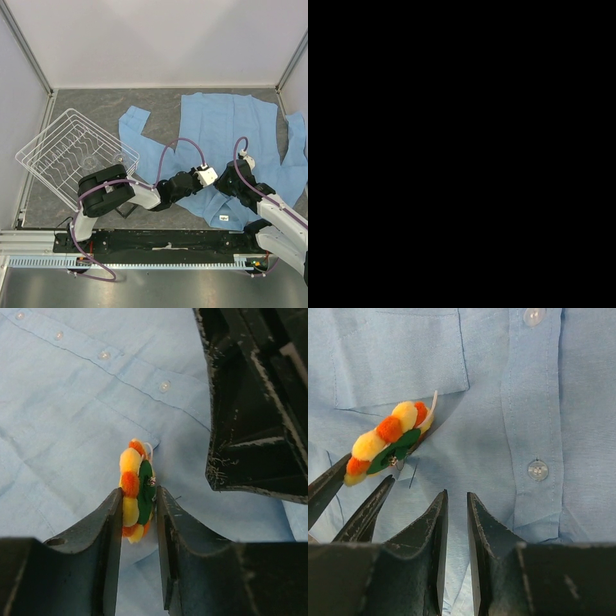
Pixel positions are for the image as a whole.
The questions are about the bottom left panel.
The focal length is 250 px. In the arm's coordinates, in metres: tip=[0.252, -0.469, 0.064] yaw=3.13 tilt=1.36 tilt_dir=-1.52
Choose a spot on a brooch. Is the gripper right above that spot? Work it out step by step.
Brooch: pixel (131, 480)
Going straight down, the gripper lands at: (140, 494)
Gap right in the image ≈ -0.001 m
Gap up in the image ≈ 0.005 m
Image right, in the arm's axes = (cos(yaw), sin(yaw)) = (cos(3.13), sin(3.13)) = (-1.000, 0.012)
Image up, in the arm's axes = (-sin(yaw), cos(yaw)) = (-0.012, -1.000)
Move = gap right × image right + gap up × image up = -0.001 × (-1.000, 0.012) + 0.005 × (-0.012, -1.000) = (0.001, -0.005) m
Goal = tip + move = (0.252, -0.469) + (0.001, -0.005) = (0.253, -0.474) m
Length of the move = √(0.001² + (-0.005)²) = 0.005 m
Lined up (within 0.02 m)? 0.005 < 0.02, so yes
